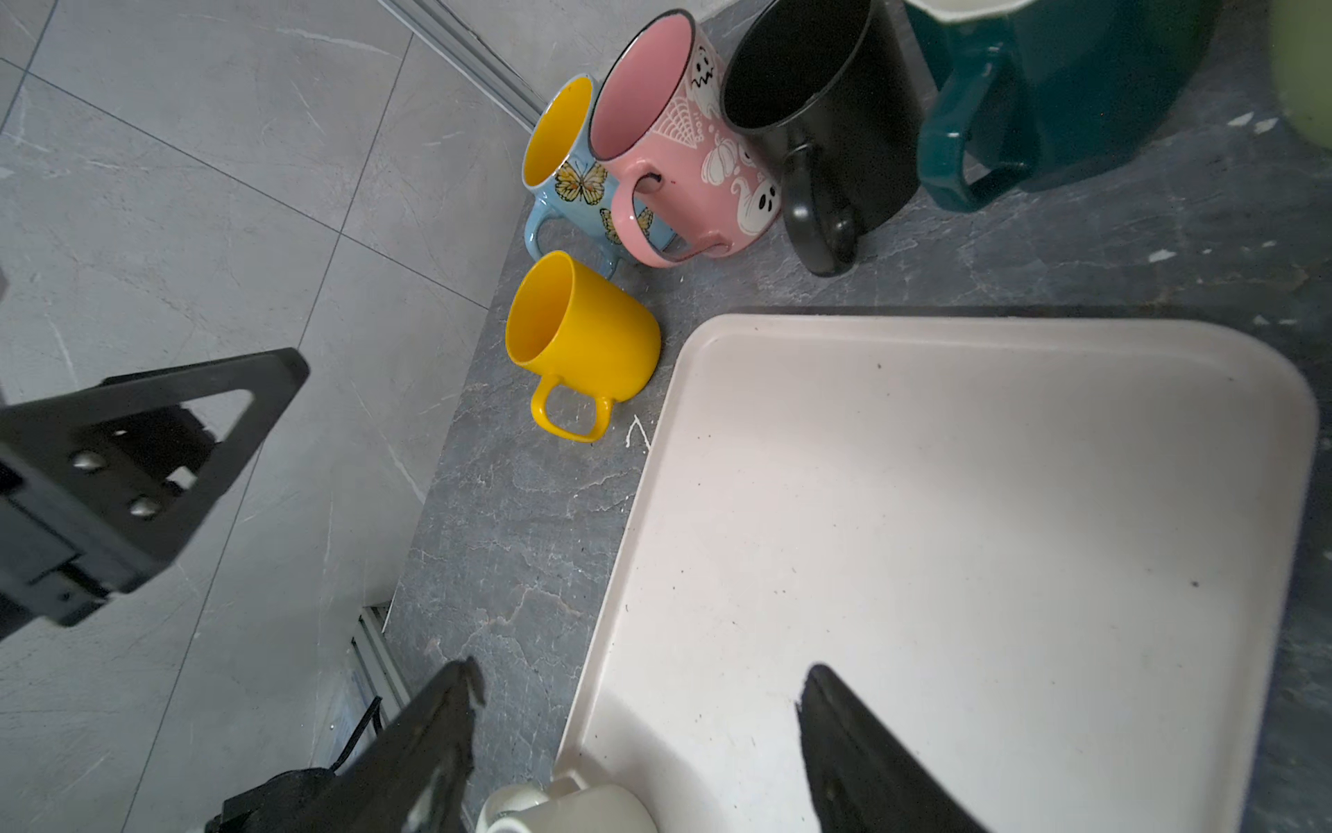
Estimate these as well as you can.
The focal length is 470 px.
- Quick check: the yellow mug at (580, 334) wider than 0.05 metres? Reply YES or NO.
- YES
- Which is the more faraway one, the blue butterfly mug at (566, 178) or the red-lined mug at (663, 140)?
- The blue butterfly mug
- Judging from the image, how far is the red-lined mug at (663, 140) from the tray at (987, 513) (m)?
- Approximately 0.235 metres
